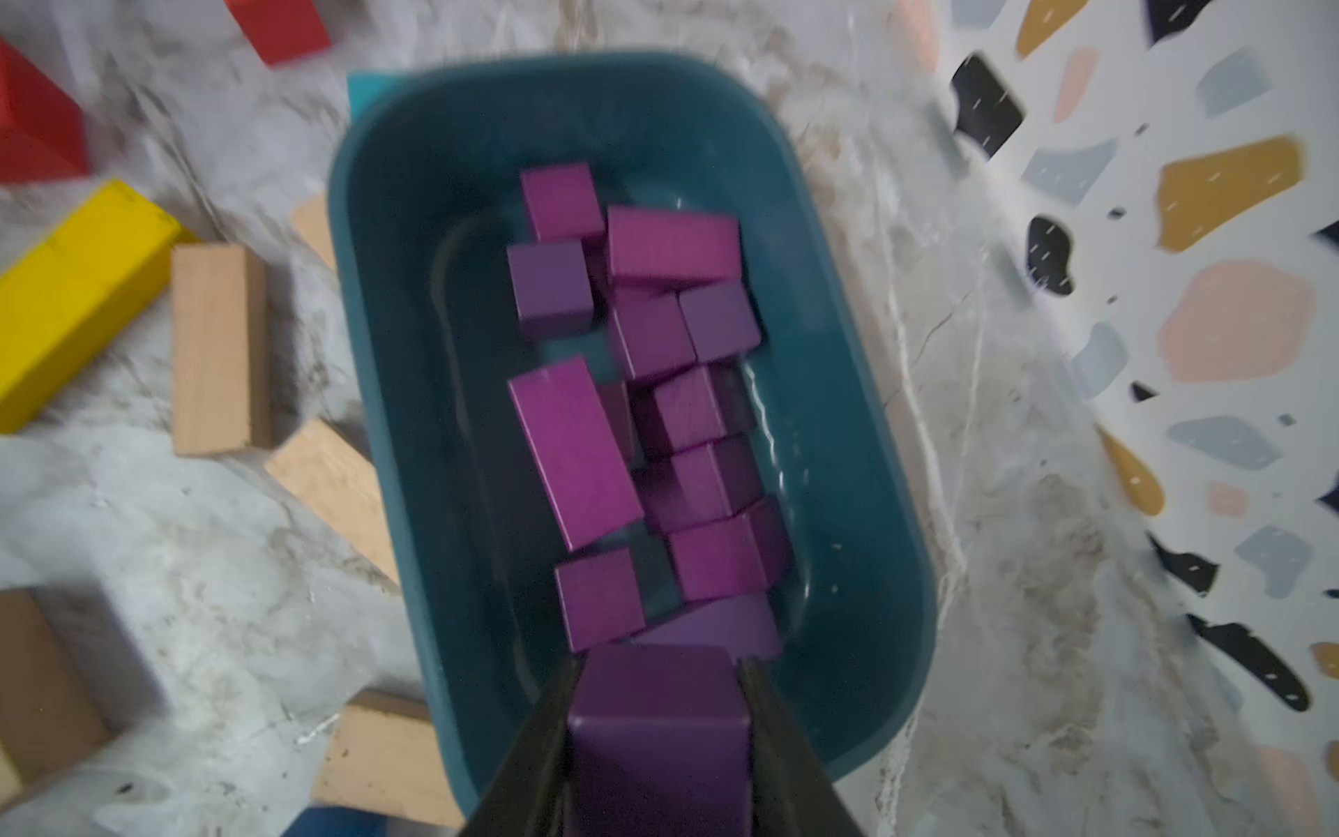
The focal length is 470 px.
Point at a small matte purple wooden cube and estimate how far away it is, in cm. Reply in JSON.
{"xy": [732, 556], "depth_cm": 19.8}
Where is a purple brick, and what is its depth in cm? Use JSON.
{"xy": [574, 446], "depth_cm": 16.7}
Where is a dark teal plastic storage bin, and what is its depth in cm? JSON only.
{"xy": [676, 134], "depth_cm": 20.6}
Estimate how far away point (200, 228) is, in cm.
19.3
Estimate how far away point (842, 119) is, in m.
0.28
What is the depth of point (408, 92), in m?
0.15
